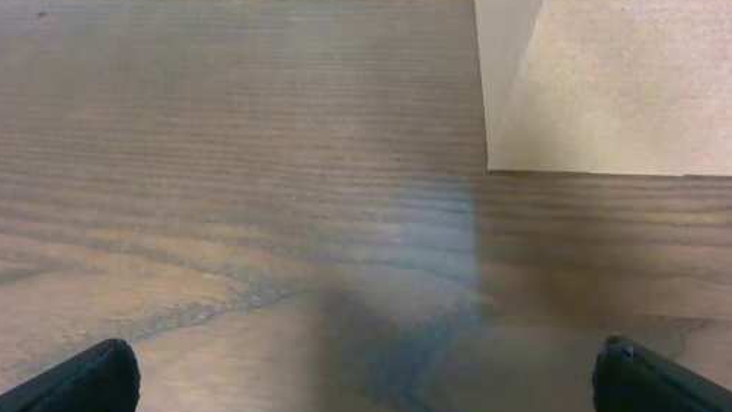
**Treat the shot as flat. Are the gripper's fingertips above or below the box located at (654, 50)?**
below

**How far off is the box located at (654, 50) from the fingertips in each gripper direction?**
3.7 inches to the right, 2.1 inches up, 3.4 inches forward

